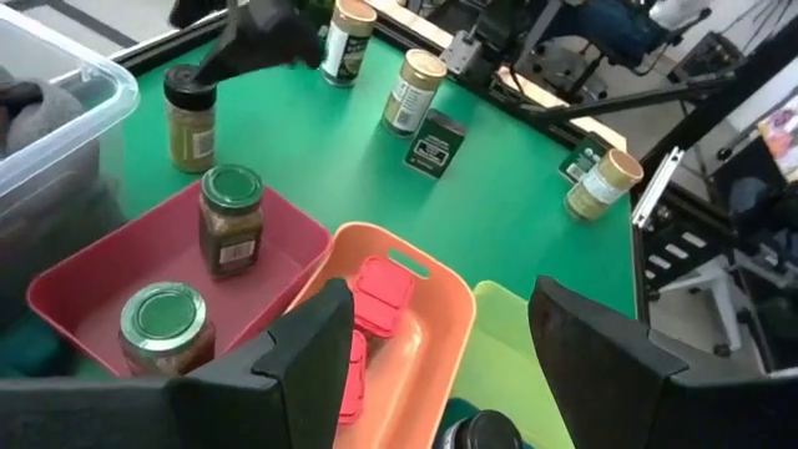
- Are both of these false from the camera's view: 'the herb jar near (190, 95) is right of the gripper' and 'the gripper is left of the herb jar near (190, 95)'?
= yes
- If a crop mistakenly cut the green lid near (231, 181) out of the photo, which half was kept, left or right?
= right
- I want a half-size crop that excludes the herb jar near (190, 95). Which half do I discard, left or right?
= left
